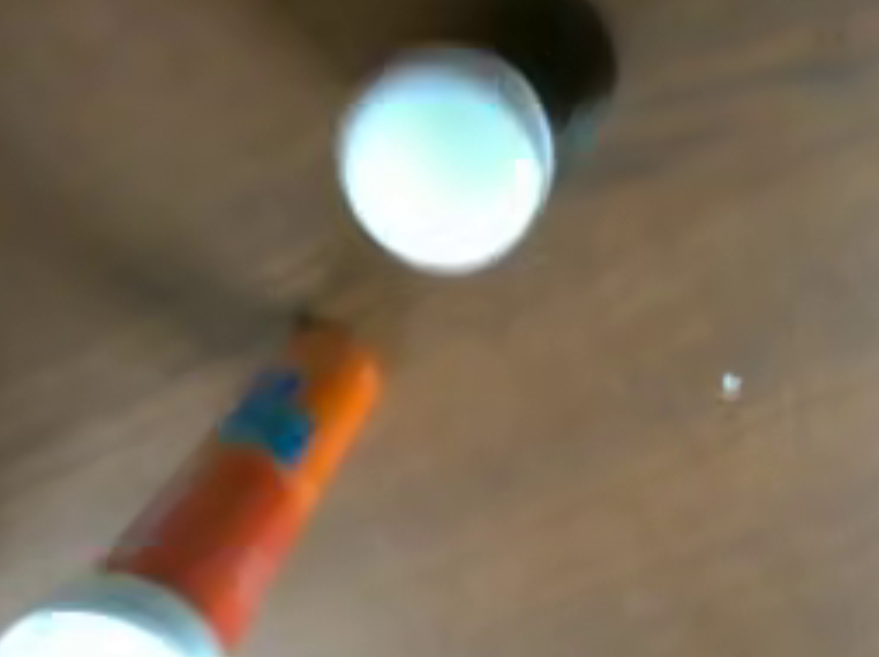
<question>Determine the physical width of the white ribbed cap at (448, 129).</question>
<answer>3.1 centimeters</answer>
